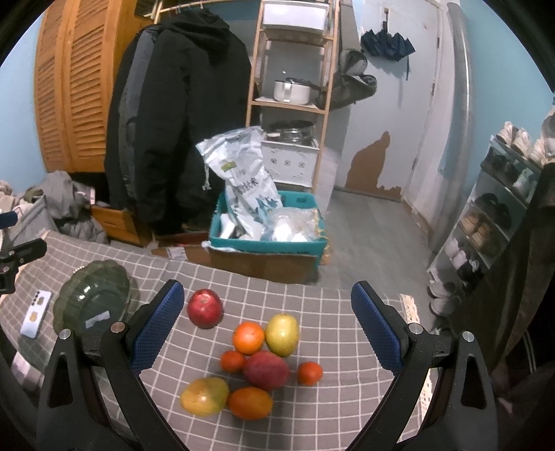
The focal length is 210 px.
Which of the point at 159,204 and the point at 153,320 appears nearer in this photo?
the point at 153,320

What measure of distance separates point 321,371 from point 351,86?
88.8 centimetres

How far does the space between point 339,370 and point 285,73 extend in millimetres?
1135

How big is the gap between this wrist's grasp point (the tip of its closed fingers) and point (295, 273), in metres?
0.596

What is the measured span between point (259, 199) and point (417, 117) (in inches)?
60.16

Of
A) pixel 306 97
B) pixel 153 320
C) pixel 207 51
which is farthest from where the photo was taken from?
pixel 306 97

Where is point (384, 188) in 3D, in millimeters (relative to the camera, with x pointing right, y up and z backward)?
(1007, 317, -1654)

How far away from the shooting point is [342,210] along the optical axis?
4.853 ft

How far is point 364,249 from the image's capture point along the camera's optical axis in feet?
3.797

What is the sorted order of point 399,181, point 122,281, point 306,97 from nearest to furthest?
point 122,281 < point 306,97 < point 399,181

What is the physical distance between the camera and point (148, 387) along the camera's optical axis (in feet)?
0.792

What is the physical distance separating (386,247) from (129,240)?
1.478 m

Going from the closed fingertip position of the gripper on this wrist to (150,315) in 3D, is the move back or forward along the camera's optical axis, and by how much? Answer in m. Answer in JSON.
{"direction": "back", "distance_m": 0.056}

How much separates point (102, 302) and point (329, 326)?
0.513m

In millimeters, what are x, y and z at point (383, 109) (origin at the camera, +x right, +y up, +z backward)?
(860, 859, -1260)

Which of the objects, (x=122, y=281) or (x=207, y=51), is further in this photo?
(x=207, y=51)

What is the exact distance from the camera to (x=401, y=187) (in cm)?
161.8

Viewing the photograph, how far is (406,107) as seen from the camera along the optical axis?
120.9 cm

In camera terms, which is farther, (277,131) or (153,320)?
(277,131)

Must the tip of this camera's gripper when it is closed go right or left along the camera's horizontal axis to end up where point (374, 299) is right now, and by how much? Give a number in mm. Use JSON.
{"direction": "right", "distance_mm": 48}

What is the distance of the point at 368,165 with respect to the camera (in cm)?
155.5

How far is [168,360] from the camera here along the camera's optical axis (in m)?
0.296

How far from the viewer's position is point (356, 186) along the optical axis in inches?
66.30

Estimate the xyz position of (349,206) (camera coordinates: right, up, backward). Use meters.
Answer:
(0.608, 0.135, -1.527)

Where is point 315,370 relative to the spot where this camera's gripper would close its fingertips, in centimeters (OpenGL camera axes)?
(7.7, -20.7, -16.1)

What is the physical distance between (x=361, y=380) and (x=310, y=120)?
1.044 meters

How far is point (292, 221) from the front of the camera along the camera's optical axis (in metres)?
0.655
